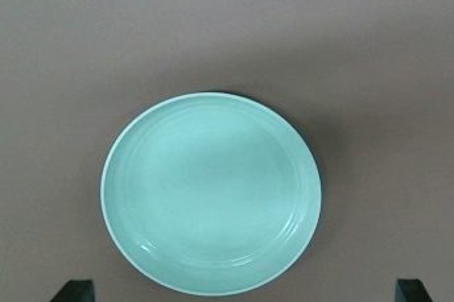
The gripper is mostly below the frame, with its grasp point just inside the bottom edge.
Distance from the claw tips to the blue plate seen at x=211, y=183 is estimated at 12.6 inches.
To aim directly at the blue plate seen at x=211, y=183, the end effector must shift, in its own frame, down.
